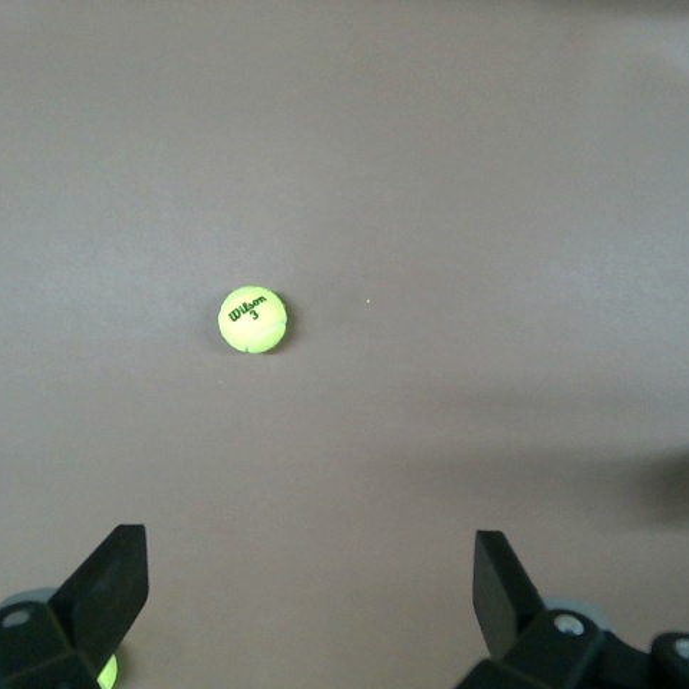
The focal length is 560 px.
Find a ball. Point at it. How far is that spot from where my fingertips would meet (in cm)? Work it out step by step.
Where the fingertips would meet: pixel (311, 561), depth ≈ 16.4 cm
Ball: pixel (253, 315), depth ≈ 54.8 cm
Ahead = object depth − fingertip depth = 54.8 − 16.4 = 38.4 cm
Right of the fingertips ≈ -8.1 cm
Down from the fingertips ≈ -9.7 cm
Total distance = √(ahead² + right² + down²) = √(38.4² + (-8.1)² + (-9.7)²) = 40.4 cm
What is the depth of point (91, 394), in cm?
61.1
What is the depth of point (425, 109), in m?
0.603
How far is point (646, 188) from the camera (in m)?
0.608
